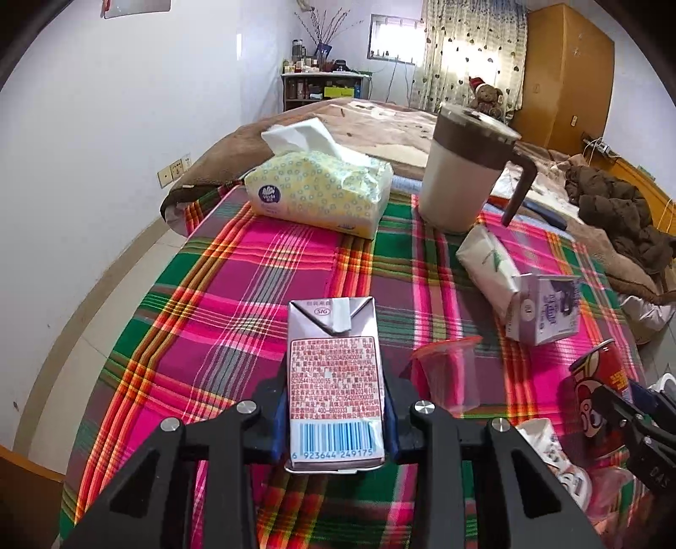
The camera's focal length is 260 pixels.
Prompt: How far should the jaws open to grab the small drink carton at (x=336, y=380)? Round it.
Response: Approximately 0.03 m.

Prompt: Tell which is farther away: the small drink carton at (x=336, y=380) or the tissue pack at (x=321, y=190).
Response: I think the tissue pack.

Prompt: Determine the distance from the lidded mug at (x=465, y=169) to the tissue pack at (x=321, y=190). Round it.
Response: 0.14 m

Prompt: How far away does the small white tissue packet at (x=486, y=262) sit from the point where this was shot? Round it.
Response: It's 0.18 m away.

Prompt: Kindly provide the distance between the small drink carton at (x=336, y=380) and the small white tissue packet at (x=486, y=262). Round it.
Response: My estimate is 0.16 m.

